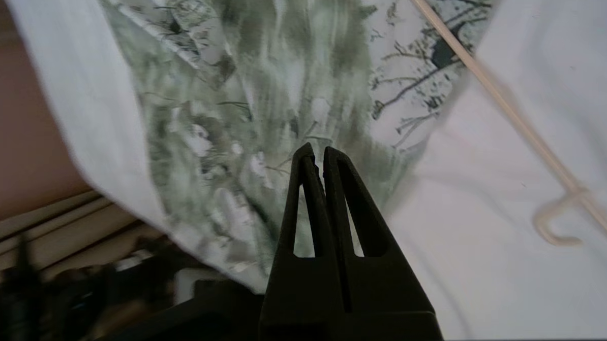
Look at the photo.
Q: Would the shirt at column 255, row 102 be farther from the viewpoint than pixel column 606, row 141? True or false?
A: true
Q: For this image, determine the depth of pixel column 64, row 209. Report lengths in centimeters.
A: 143.3
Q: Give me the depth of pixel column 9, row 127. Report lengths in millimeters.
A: 1218
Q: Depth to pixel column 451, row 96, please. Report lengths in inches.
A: 7.0
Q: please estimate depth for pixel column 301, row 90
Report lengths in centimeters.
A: 23.2
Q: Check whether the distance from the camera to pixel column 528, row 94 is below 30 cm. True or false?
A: true
